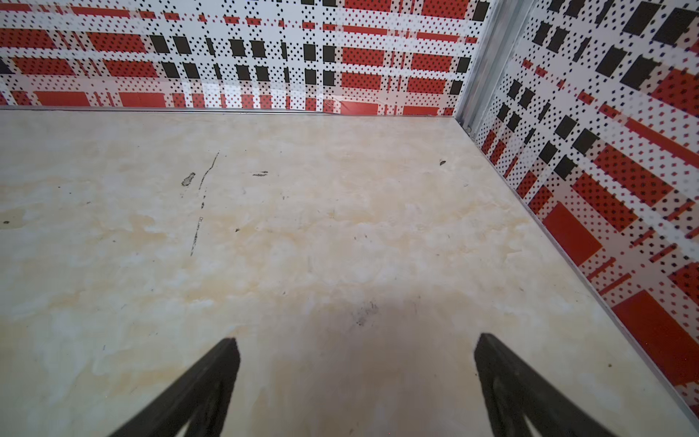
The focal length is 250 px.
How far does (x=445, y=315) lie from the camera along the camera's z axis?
19.1cm

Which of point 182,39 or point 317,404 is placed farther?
point 182,39

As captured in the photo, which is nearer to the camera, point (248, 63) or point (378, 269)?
point (378, 269)

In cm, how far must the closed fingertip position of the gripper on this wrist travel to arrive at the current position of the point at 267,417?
9.2

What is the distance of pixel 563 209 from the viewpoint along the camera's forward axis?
30.6 centimetres

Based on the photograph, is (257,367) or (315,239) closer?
(257,367)

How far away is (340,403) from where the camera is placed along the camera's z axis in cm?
14.9

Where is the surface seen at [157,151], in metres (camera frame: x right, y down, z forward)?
(-0.239, -0.070, 0.298)

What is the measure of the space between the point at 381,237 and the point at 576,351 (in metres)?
0.17

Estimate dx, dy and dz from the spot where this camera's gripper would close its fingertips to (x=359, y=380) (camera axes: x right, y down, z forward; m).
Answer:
(0.004, 0.051, 0.064)

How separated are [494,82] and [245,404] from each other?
1.627 feet

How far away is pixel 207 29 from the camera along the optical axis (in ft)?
1.17

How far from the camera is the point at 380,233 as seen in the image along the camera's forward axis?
0.24 meters

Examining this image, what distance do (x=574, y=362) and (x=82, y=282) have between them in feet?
1.21

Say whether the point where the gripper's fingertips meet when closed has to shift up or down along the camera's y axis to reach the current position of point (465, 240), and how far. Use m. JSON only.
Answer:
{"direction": "up", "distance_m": 0.025}

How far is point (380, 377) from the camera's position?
0.16 meters

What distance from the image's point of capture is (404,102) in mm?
441

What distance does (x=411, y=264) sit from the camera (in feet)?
0.72

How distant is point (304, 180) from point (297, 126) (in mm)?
117

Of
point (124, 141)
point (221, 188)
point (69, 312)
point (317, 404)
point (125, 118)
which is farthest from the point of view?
point (125, 118)

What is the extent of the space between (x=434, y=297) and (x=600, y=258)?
0.21 metres

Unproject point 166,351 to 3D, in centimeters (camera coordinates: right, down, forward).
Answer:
(-12.3, 8.5, 16.1)

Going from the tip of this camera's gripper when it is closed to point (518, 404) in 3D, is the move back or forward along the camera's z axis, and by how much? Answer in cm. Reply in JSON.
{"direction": "back", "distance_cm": 2.2}

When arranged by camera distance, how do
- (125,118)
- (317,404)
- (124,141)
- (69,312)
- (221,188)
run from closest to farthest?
(317,404)
(69,312)
(221,188)
(124,141)
(125,118)

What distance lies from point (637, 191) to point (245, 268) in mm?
367

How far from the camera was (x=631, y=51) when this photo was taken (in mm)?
235

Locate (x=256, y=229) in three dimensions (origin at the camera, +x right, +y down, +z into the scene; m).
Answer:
(-0.092, 0.015, 0.231)
